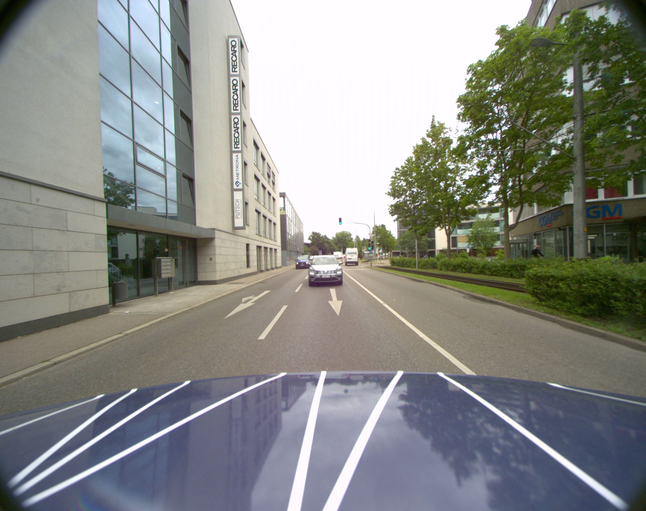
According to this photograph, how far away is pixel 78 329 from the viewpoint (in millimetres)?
5618

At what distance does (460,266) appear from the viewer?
55.4 ft

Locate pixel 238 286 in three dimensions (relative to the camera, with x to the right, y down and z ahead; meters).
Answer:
(-5.04, 1.67, 13.30)

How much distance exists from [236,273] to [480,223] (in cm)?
4229

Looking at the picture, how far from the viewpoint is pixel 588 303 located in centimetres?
483

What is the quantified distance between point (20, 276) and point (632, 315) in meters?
12.2

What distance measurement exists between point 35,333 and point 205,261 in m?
8.51

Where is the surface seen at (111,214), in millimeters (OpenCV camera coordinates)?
(-6346, -1287, 6772)

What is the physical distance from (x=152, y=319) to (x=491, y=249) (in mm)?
47023

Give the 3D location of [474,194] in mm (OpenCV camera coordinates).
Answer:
(10492, -4394, 15791)

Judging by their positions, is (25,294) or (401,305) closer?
(25,294)

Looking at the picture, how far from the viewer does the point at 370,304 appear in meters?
7.95

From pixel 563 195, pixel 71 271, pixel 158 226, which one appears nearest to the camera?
pixel 71 271

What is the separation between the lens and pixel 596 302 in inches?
183

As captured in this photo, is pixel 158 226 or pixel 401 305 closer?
pixel 401 305

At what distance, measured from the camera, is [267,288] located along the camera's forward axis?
1277 centimetres

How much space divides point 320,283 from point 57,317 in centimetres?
861

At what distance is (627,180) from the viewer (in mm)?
8065

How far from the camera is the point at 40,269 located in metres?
5.04

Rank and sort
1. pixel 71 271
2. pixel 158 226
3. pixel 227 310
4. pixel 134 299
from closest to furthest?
1. pixel 71 271
2. pixel 227 310
3. pixel 158 226
4. pixel 134 299

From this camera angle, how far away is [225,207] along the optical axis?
15012 mm

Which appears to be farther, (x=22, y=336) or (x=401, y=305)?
(x=401, y=305)

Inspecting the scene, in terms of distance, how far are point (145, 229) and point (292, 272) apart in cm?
1722
